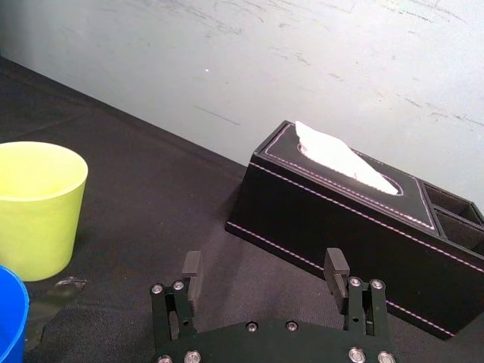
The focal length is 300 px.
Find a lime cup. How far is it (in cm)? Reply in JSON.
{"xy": [37, 208], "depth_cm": 16.8}
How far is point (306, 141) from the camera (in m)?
0.30
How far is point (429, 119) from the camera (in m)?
0.56
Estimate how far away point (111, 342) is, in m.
0.19
